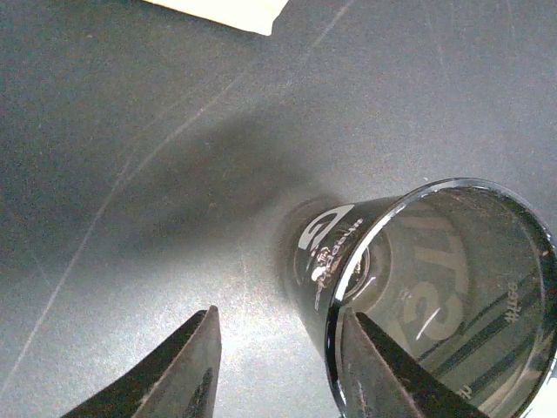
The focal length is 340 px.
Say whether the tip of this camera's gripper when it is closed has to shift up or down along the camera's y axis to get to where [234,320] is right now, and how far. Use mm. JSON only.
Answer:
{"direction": "down", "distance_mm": 24}

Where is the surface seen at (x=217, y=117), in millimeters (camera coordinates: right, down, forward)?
(-31, -47, 169)

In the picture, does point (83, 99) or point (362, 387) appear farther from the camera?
point (83, 99)

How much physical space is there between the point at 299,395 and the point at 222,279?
0.082 m

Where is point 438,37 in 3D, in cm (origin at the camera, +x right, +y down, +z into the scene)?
(9.8, -10.8, 20.8)

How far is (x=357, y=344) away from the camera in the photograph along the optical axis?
8.0 centimetres

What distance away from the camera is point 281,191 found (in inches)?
7.15

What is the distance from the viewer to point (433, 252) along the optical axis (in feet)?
0.525

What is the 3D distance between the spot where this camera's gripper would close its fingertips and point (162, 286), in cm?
9.0

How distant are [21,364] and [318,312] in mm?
137

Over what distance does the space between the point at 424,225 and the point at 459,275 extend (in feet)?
0.086

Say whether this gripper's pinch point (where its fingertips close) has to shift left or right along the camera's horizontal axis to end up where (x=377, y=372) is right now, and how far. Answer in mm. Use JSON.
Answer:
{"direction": "right", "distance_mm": 19}

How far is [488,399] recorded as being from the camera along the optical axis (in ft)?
0.397

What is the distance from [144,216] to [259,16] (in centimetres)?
10.7

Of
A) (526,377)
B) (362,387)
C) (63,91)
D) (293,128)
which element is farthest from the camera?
(293,128)

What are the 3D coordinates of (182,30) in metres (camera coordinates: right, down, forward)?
(-0.047, -0.086, 0.162)

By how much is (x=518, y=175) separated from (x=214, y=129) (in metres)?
0.210

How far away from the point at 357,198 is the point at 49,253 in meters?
0.156

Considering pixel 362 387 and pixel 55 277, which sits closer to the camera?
pixel 362 387

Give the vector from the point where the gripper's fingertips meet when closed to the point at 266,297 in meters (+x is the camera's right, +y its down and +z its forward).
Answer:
(-0.008, 0.013, 0.086)

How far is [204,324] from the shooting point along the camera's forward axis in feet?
0.271

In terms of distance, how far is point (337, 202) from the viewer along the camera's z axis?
192 mm

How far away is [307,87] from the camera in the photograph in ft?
0.600

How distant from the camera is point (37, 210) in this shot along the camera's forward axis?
0.483 ft

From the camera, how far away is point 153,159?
0.528ft

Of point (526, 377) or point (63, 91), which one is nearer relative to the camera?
point (526, 377)

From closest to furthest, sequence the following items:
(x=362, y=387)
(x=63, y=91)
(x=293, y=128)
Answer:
1. (x=362, y=387)
2. (x=63, y=91)
3. (x=293, y=128)
